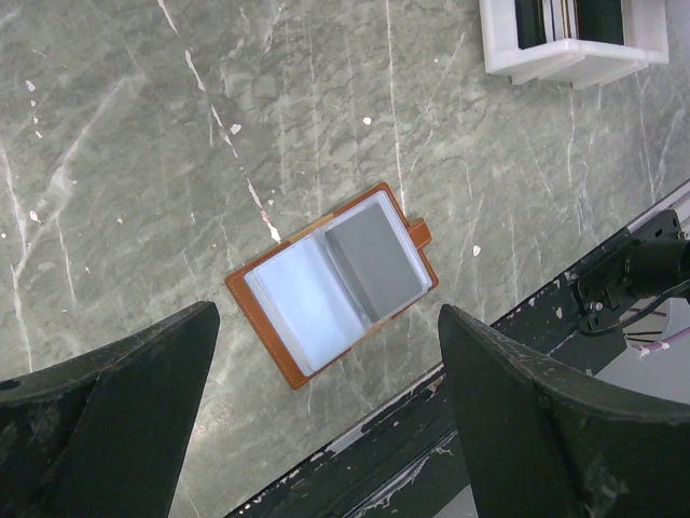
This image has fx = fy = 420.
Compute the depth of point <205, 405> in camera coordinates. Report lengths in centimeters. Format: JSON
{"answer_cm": 30.5}
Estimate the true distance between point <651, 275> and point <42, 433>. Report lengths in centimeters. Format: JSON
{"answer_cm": 53.8}
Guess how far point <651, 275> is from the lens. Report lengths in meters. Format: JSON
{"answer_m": 0.449}
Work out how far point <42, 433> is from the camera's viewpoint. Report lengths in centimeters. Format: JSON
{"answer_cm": 6.9}
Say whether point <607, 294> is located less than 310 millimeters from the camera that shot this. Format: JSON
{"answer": false}
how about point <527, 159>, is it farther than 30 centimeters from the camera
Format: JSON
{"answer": true}
